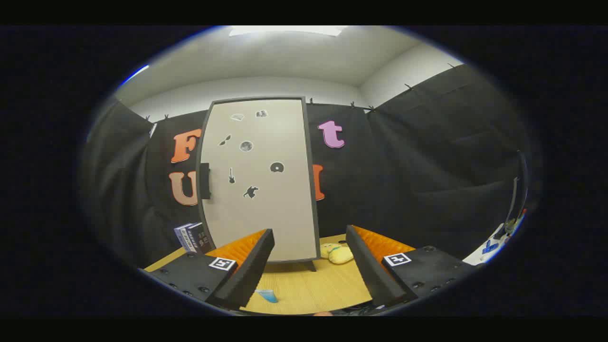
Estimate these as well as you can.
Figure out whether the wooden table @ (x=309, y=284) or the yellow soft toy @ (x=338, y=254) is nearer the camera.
Of the yellow soft toy @ (x=338, y=254) and the wooden table @ (x=309, y=284), the one in front from the camera's view is the wooden table.
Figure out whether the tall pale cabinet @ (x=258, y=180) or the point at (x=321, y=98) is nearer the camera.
Of the point at (x=321, y=98) and the tall pale cabinet @ (x=258, y=180), the one in front from the camera's view is the tall pale cabinet @ (x=258, y=180).
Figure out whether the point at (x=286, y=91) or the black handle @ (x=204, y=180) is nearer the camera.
Of the black handle @ (x=204, y=180) and the point at (x=286, y=91), the one in front from the camera's view is the black handle @ (x=204, y=180).
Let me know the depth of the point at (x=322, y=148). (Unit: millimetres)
The estimated depth of the point at (x=322, y=148) from the camera is 1298mm.
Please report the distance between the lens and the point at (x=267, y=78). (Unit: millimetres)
The z-distance from the camera to the point at (x=267, y=78) is 1771mm.
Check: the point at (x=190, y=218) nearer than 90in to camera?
Yes.
